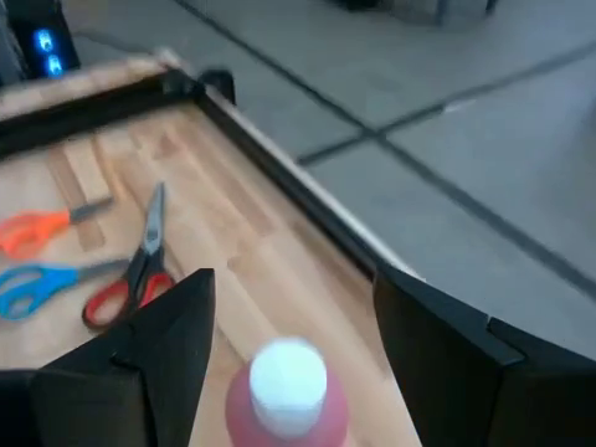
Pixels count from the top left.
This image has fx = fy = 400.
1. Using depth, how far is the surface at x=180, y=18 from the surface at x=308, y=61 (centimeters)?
123.4 centimeters or so.
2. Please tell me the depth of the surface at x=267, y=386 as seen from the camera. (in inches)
The depth is 5.4 inches.
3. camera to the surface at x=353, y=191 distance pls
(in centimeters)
Maybe 176.2 centimeters.
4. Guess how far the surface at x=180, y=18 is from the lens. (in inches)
122.0 inches.
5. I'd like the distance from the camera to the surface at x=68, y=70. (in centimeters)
Roughly 199.4 centimeters.
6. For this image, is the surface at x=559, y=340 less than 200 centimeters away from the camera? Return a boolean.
true
